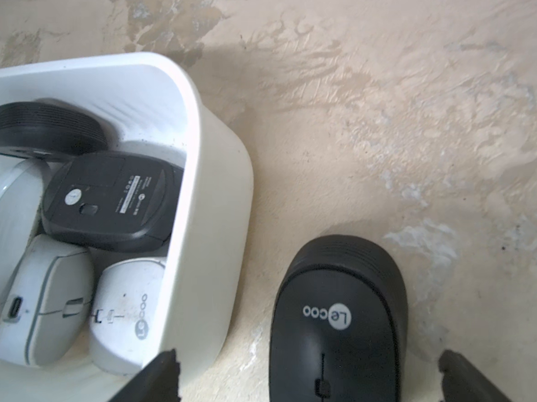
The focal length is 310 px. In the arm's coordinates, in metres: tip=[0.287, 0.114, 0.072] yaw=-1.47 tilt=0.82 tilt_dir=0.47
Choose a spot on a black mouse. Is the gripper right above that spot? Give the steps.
Black mouse: at (339, 321)
Spot straight below the gripper: (337, 357)
Offset right in the image ≈ 0.002 m
Offset up in the image ≈ 0.013 m
Image right, in the arm's axes = (cos(yaw), sin(yaw)) = (cos(-1.47), sin(-1.47)) = (0.101, -0.995)
Image up, in the arm's axes = (-sin(yaw), cos(yaw)) = (0.995, 0.101)
Move = offset right × image right + offset up × image up = 0.002 × (0.101, -0.995) + 0.013 × (0.995, 0.101) = (0.013, -0.001) m
Target = tip + move = (0.287, 0.114) + (0.013, -0.001) = (0.300, 0.113) m
Length of the move = √(0.013² + (-0.001)²) = 0.013 m
Lined up (within 0.02 m)? 0.013 < 0.02, so yes
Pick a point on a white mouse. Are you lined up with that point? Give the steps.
White mouse: at (46, 310)
Spot straight below the gripper: (337, 357)
Offset right in the image ≈ -0.139 m
Offset up in the image ≈ 0.014 m
Image right, in the arm's axes = (cos(yaw), sin(yaw)) = (cos(-1.47), sin(-1.47)) = (0.101, -0.995)
Image up, in the arm's axes = (-sin(yaw), cos(yaw)) = (0.995, 0.101)
Move = offset right × image right + offset up × image up = -0.139 × (0.101, -0.995) + 0.014 × (0.995, 0.101) = (0.000, 0.140) m
Target = tip + move = (0.287, 0.114) + (0.000, 0.140) = (0.287, 0.254) m
Length of the move = √(0.000² + 0.140²) = 0.140 m
Lined up (within 0.02 m)? 0.140 ≥ 0.02, so no
